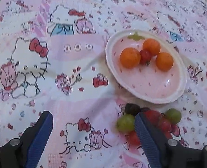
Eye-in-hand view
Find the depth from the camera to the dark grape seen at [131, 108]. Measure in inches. 9.1 in.
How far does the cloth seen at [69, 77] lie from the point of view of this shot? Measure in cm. 25.3 cm.
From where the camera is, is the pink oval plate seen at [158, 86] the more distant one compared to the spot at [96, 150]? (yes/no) Yes.
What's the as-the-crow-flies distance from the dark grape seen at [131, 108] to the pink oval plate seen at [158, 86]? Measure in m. 0.098 m.
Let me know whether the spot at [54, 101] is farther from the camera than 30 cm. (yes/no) No.
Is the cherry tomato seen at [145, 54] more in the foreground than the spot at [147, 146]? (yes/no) No.
